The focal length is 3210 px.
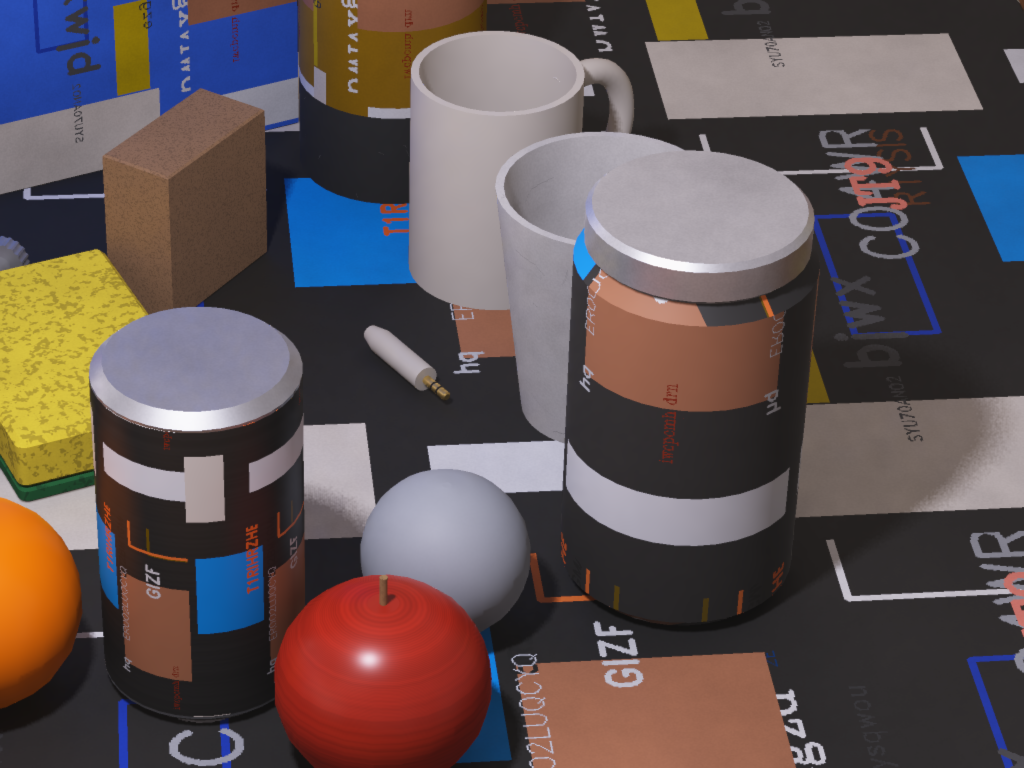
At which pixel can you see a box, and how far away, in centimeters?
(187,200), 120.8 centimeters

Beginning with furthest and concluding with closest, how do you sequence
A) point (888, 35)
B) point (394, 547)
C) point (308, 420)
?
point (888, 35)
point (308, 420)
point (394, 547)

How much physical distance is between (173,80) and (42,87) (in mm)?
58

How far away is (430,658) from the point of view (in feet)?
3.22

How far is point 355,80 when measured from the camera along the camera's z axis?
1276 mm

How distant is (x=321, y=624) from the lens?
989mm

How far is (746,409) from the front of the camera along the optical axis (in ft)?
3.39

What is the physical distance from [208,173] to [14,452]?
15.0cm

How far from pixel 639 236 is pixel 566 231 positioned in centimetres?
17.0

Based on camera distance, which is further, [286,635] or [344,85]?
[344,85]

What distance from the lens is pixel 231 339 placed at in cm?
100.3

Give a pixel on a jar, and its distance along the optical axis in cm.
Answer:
(687, 386), 102.4 cm

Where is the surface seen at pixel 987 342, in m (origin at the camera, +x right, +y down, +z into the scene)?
(0.183, -0.016, 1.234)

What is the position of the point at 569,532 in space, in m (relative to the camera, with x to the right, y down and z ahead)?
(0.020, 0.050, 1.090)

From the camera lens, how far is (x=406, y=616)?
987mm

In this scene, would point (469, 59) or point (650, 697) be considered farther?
point (469, 59)

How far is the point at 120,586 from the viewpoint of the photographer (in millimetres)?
1016

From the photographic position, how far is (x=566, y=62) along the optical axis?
4.051 ft

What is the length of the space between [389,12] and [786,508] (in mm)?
294
